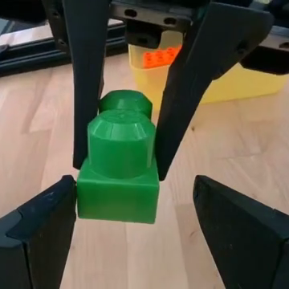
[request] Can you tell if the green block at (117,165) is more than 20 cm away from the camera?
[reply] no
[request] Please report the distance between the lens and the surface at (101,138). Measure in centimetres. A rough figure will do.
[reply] 9
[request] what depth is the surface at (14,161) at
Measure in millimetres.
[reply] 300
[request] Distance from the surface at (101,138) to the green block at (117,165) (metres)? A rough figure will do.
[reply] 0.01
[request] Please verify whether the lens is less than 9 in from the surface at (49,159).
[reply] no
